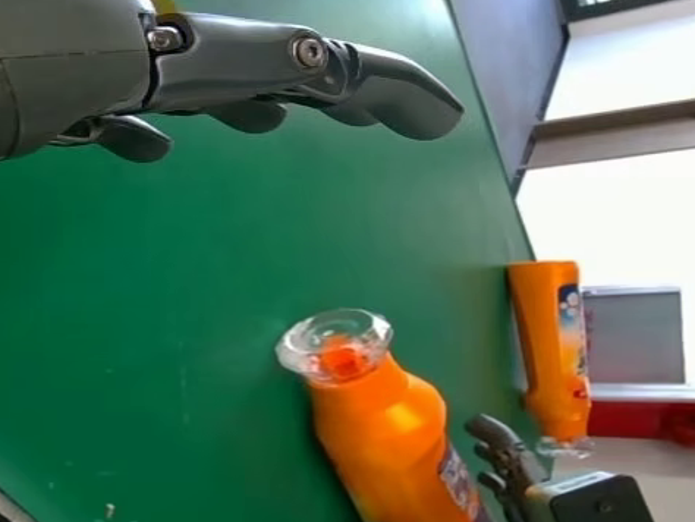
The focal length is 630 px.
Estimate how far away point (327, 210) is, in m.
0.37
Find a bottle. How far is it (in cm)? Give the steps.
Position in the image: (543, 282)
Edge pixels: (541, 261), (567, 455)
Apparent size = √((567 - 541)² + (455 - 261)²) = 196 px
Real size ≈ 18.1 cm
Depth = focal length · real size / apparent size = 630 · 18.1 / 196 = 58.2 cm
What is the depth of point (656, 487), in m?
0.99
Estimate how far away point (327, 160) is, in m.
0.38
